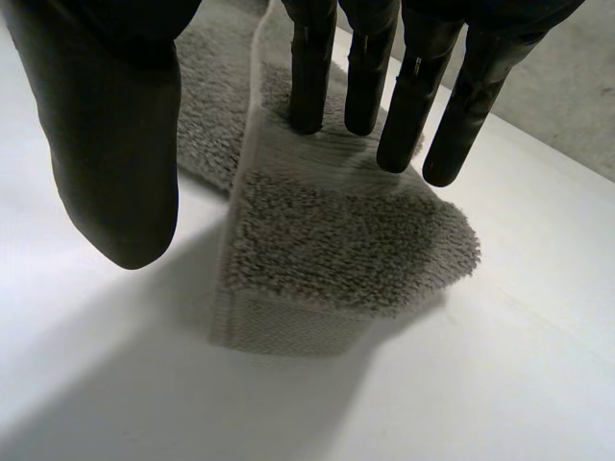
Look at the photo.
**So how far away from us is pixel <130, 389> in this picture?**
About 112 mm.

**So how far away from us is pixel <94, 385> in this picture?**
About 109 mm.

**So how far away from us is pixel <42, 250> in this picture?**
About 130 mm.

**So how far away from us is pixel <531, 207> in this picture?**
About 346 mm.

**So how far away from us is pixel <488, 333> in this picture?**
About 187 mm.

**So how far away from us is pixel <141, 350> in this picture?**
About 120 mm.

